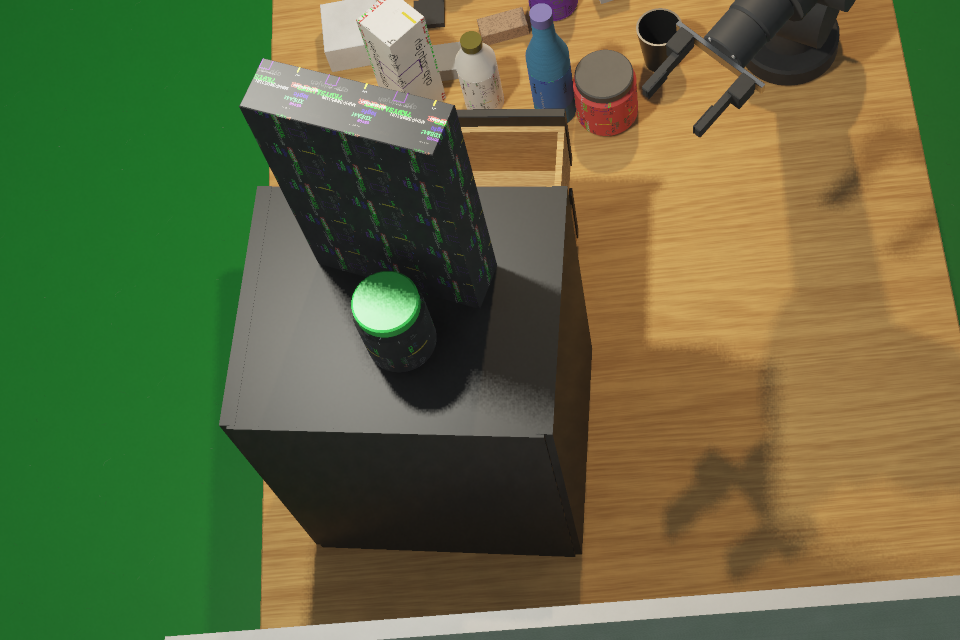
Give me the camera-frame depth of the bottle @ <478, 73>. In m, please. 2.03 metres
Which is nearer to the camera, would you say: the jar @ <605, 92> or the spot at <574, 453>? the spot at <574, 453>
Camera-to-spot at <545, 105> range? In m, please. 2.06 metres
